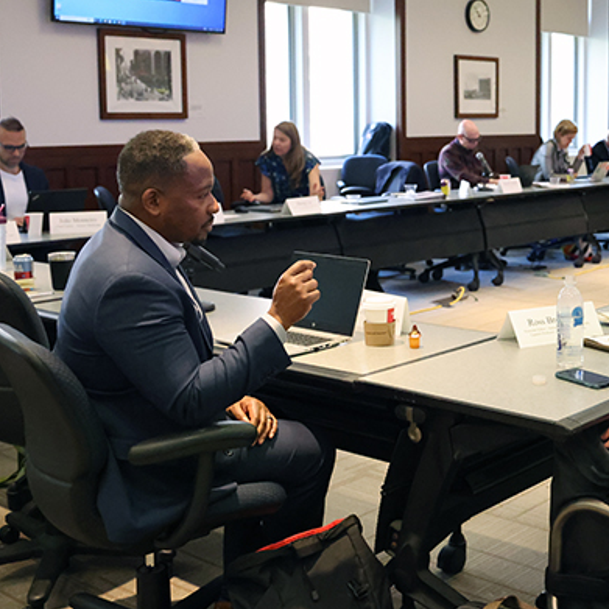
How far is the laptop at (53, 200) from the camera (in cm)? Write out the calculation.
Edge pixels: (28, 201), (85, 199)
Real span: about 31.1 cm
Span in pixels = sqrt((85 - 28)^2 + (201 - 199)^2) = 57 px
Focal length: about 1010 px
Depth = focal length * real span / span in pixels = 1010 * 31.1 / 57 = 551.1 cm
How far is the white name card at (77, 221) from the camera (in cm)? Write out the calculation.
Edge pixels: (49, 223), (105, 221)
Real span: about 29.3 cm
Span in pixels = sqrt((105 - 49)^2 + (223 - 221)^2) = 56 px
Depth = focal length * real span / span in pixels = 1010 * 29.3 / 56 = 528.4 cm
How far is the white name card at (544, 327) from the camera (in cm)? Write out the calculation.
Edge pixels: (498, 334), (600, 322)
Real span: about 28.9 cm
Span in pixels = sqrt((600 - 498)^2 + (334 - 322)^2) = 103 px
Depth = focal length * real span / span in pixels = 1010 * 28.9 / 103 = 283.4 cm
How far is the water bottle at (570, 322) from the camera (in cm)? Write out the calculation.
Edge pixels: (569, 275), (569, 369)
Real span: about 23.5 cm
Span in pixels = 369 - 275 = 94 px
Depth = focal length * real span / span in pixels = 1010 * 23.5 / 94 = 252.5 cm
